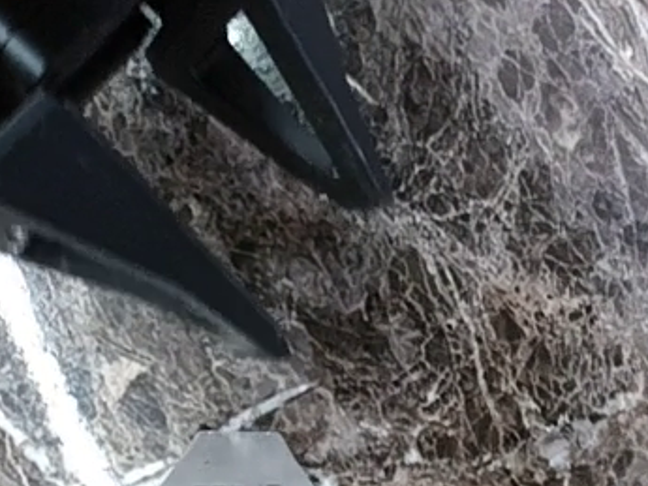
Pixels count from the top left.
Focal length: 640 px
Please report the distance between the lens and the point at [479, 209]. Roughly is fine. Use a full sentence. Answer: From where the picture was taken, the point at [479, 209] is about 215 mm away.
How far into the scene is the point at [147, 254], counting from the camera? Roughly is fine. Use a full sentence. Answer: From the lens, the point at [147, 254] is about 111 mm away.
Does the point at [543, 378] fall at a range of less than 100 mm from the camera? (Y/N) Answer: N
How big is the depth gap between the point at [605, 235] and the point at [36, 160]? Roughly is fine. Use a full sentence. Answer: Along the optical axis, the point at [605, 235] is offset behind the point at [36, 160] by 123 mm.
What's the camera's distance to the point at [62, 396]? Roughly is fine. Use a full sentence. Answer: In camera coordinates, the point at [62, 396] has a depth of 199 mm.
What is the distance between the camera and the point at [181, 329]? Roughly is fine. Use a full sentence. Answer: Seen from the camera, the point at [181, 329] lies at a depth of 204 mm.
